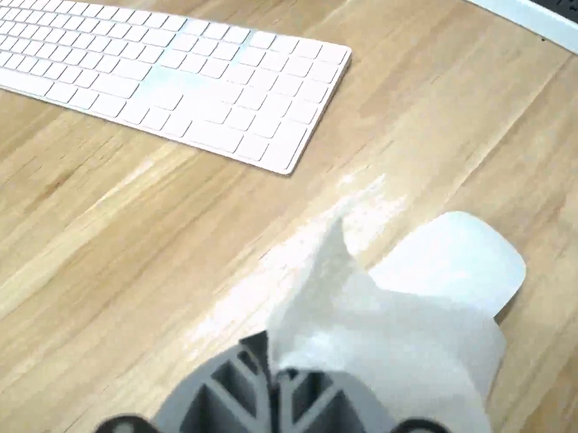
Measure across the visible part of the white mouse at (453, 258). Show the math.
Physical size ≈ 6.7 cm
Edge pixels: (397, 244), (524, 276)
Apparent size = √((524 - 397)² + (276 - 244)²) = 131 px
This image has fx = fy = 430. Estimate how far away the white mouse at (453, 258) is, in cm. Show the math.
Distance = focal length · physical size / apparent size = 430 · 6.7 / 131 = 22.0 cm
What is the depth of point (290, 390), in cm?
9.5
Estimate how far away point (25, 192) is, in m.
0.296
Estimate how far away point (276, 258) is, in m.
0.245
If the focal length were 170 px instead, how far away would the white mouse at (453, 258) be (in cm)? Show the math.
Distance = focal length · physical size / apparent size = 170 · 6.7 / 131 = 8.7 cm
